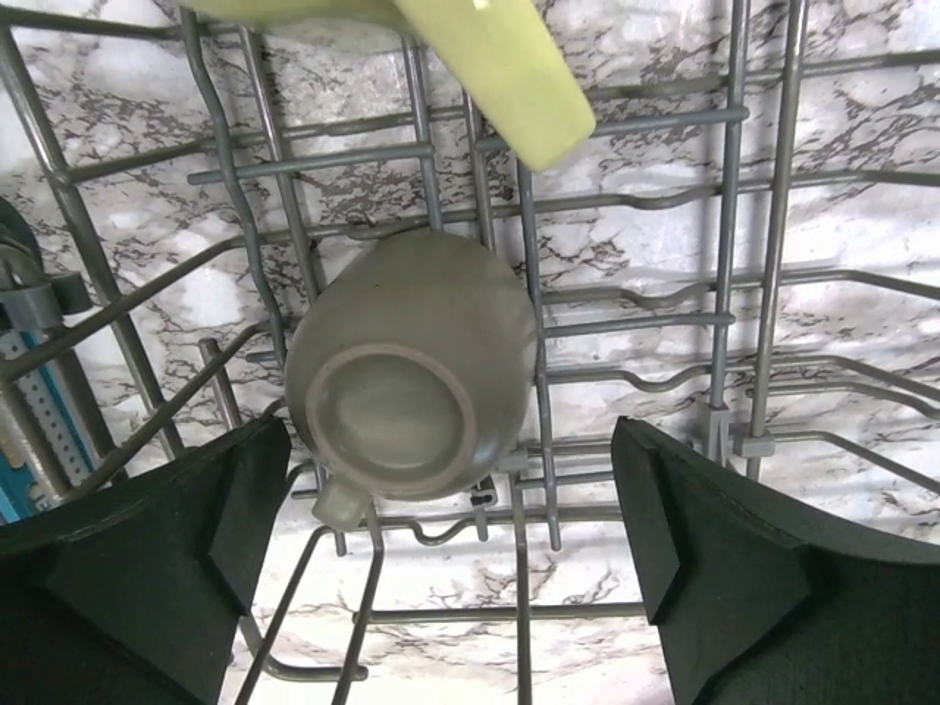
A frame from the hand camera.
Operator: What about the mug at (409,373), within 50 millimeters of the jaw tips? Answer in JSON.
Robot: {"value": true}
